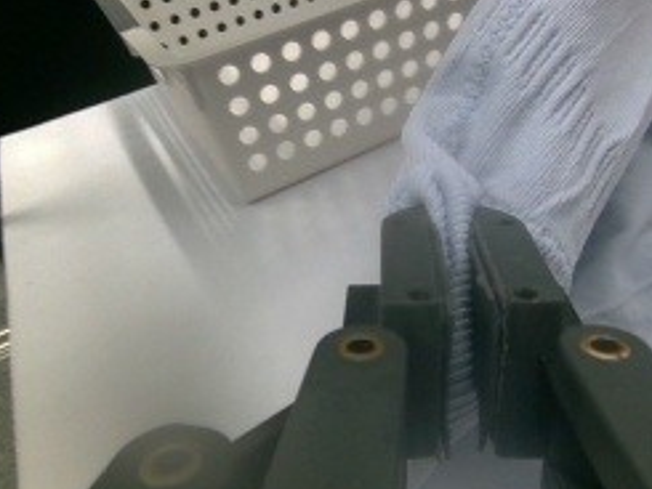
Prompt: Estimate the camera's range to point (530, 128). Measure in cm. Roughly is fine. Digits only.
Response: 14

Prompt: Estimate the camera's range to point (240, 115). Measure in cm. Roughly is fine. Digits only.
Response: 27

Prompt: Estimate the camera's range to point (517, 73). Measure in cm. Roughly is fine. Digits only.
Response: 15

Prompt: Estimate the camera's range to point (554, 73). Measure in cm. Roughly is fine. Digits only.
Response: 15

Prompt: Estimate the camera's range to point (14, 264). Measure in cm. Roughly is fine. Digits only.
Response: 31

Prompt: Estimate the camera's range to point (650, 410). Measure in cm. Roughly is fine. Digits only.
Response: 6

